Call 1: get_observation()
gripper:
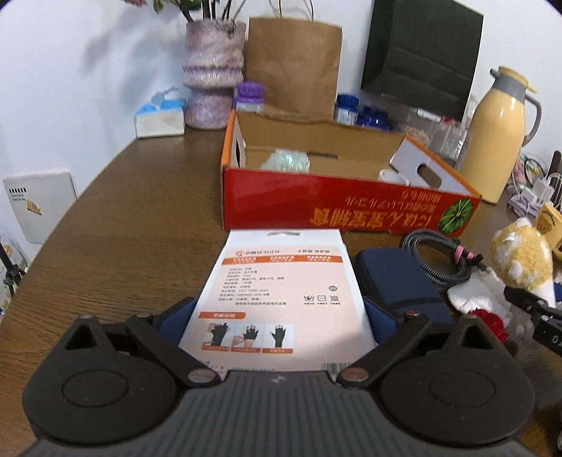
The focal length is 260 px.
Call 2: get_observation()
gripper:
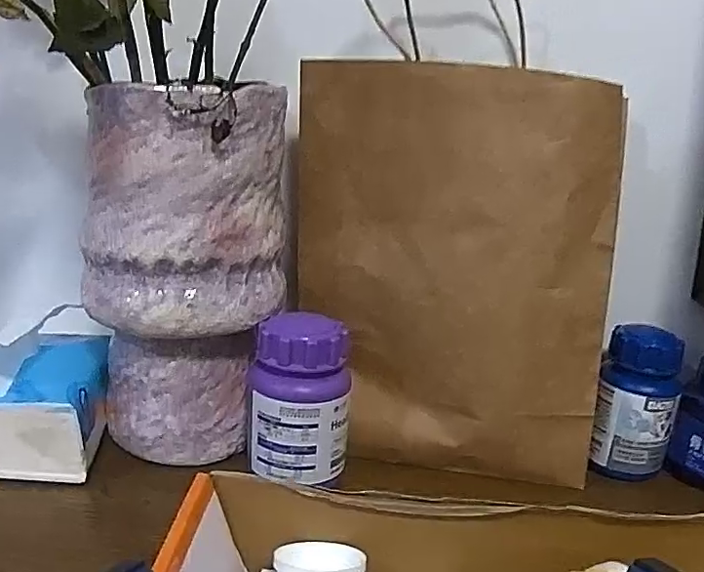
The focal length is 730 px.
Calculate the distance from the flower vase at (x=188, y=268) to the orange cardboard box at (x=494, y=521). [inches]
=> 8.6 inches
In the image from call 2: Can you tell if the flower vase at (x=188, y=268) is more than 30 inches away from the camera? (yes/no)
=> no
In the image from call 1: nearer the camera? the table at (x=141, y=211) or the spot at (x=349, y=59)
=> the table at (x=141, y=211)
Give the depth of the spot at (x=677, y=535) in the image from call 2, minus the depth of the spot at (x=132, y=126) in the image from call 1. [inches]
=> -10.7 inches
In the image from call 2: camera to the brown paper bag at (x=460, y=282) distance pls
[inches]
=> 17.4 inches
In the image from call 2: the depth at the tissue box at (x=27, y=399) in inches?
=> 16.1 inches
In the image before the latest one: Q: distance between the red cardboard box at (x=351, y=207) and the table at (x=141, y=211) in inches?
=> 9.1 inches
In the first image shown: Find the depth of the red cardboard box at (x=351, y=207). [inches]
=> 10.1 inches
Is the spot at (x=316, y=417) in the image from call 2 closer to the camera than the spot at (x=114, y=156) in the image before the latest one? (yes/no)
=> yes
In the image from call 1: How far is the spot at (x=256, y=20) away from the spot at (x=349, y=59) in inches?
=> 9.7 inches
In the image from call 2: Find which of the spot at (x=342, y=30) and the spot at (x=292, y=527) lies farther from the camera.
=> the spot at (x=342, y=30)
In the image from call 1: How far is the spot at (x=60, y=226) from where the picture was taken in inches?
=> 9.1 inches
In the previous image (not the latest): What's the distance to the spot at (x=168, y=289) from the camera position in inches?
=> 7.7 inches
